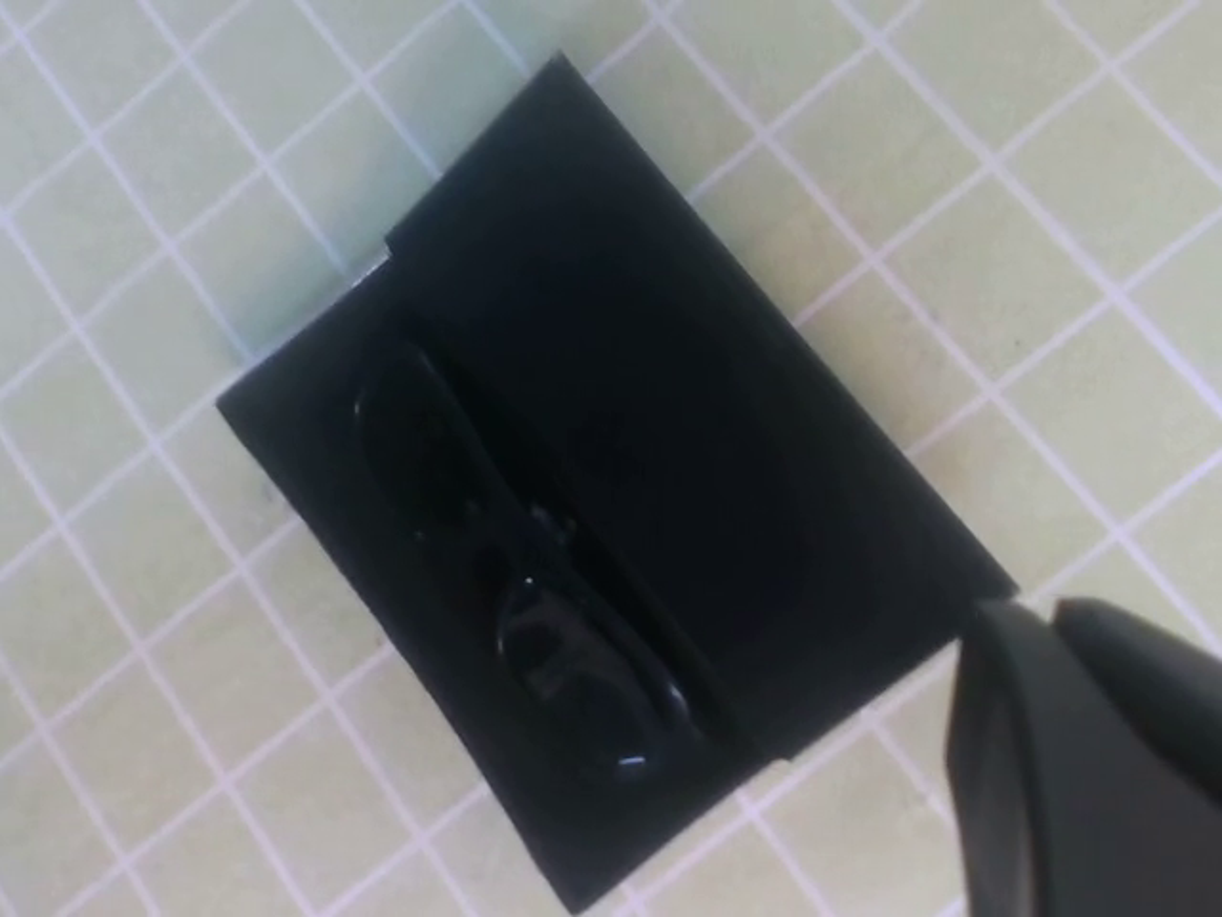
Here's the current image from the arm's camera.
- How wide is the case at column 764, row 440, so I know how far to open the claw in inches? Leave out the unit.
= 6.6
- Estimate the distance between the camera and the case at column 764, row 440. In inches, please. Leave out the unit.
= 11.0
